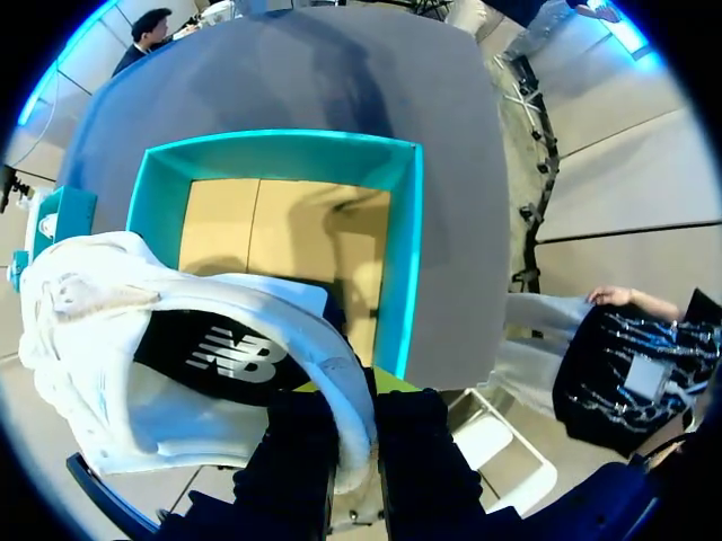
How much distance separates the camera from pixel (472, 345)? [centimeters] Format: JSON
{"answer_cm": 38.0}

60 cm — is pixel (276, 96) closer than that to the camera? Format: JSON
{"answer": true}

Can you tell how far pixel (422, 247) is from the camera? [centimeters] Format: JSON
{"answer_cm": 36.9}

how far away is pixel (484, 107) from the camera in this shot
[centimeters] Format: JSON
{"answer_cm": 37.6}

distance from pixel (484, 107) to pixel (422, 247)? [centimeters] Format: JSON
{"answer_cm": 37.4}

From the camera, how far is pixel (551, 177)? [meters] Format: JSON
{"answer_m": 1.201}

